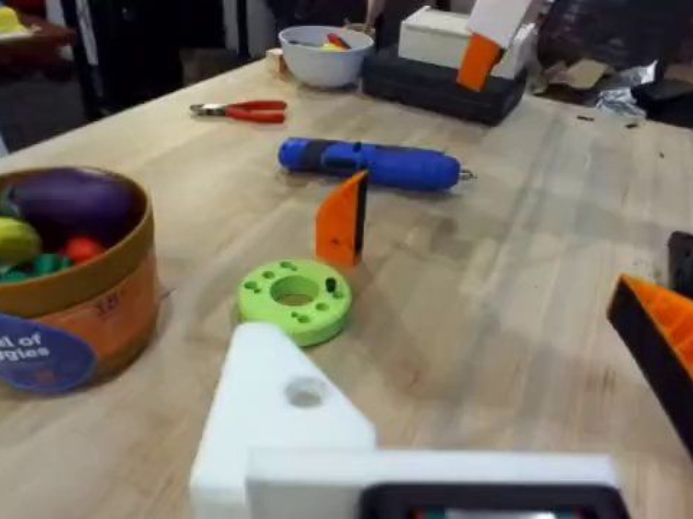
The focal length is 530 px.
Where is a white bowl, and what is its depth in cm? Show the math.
Pixel: (325, 69)
Edges: (285, 56), (364, 56)
Apparent size = 364 - 285 = 79 px
Physical size ≈ 12.3 cm
Depth = focal length · physical size / apparent size = 530 · 12.3 / 79 = 82.5 cm
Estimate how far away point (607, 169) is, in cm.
69.5
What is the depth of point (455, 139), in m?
0.74
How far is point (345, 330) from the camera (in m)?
0.41
